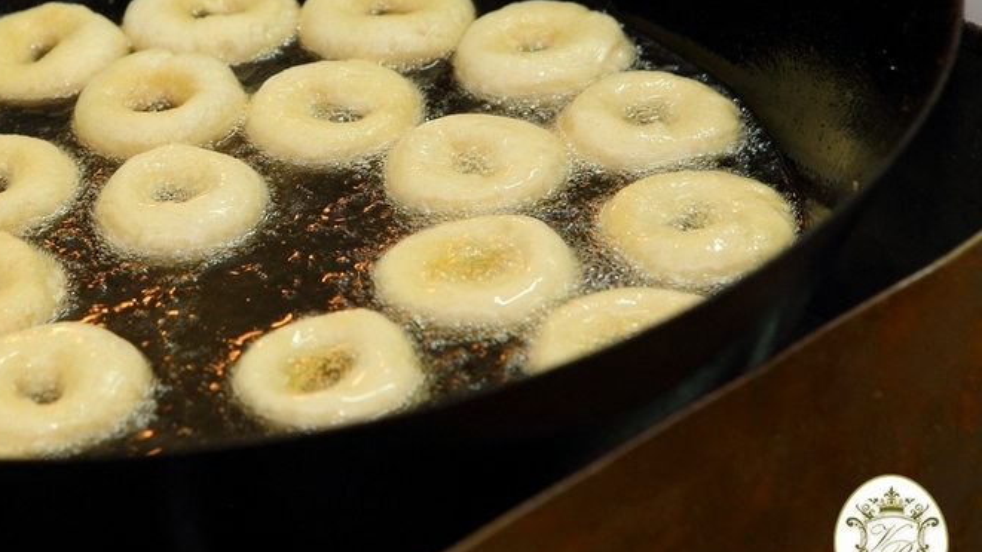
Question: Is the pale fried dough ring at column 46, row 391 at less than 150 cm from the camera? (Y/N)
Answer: Y

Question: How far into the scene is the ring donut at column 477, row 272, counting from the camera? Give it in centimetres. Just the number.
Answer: 80.2

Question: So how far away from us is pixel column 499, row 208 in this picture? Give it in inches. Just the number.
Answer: 32.9

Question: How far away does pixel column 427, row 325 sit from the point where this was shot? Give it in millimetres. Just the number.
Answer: 783

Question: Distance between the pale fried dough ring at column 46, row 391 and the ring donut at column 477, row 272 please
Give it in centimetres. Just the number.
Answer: 17.5

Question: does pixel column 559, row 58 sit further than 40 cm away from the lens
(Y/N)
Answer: Y

